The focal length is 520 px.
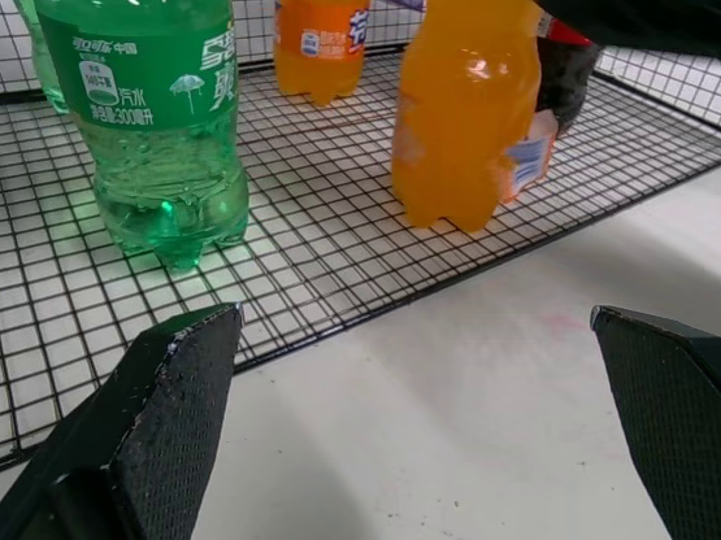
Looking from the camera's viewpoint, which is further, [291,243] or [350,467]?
[291,243]

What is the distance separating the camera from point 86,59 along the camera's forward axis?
0.165 meters

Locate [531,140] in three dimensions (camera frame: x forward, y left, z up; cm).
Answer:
(23.1, -7.7, 5.8)

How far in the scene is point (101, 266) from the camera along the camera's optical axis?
0.225m

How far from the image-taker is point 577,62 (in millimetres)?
306

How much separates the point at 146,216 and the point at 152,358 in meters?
0.150

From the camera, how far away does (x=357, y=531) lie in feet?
0.480

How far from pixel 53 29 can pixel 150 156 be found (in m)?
0.047

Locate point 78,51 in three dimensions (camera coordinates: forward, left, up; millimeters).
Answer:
(164, 89, 69)

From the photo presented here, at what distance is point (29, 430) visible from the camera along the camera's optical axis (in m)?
0.162

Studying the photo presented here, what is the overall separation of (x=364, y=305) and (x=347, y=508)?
8.7 centimetres

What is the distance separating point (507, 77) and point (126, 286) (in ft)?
0.585

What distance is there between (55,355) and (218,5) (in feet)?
0.448

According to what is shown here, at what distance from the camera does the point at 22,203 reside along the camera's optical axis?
255mm

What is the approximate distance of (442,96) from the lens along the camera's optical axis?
0.215m

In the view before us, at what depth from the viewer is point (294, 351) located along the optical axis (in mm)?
195

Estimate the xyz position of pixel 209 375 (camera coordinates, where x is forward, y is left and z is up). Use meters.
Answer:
(0.086, 0.025, -0.018)

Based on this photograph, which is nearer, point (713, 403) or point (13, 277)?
point (713, 403)

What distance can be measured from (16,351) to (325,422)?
0.116 m

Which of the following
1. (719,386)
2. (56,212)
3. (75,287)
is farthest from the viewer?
(56,212)

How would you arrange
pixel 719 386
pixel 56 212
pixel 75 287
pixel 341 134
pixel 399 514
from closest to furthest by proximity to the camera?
pixel 719 386
pixel 399 514
pixel 75 287
pixel 56 212
pixel 341 134

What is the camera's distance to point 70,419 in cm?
6.3

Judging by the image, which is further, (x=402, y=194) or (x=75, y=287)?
(x=402, y=194)
